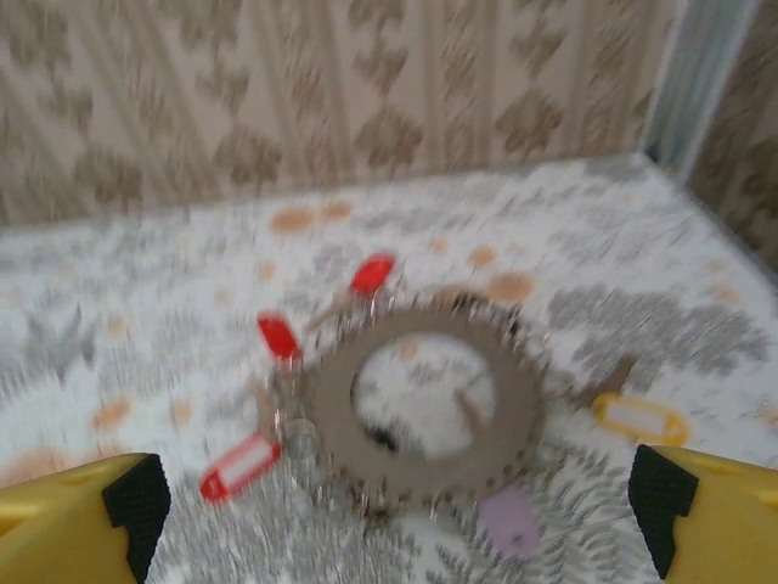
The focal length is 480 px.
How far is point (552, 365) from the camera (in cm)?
29.2
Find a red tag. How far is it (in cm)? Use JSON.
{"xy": [255, 455], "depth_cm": 26.4}
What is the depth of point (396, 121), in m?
0.461
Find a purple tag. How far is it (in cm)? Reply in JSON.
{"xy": [506, 514], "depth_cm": 23.2}
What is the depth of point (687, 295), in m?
0.324
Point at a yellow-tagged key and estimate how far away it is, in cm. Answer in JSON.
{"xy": [649, 422], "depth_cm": 25.9}
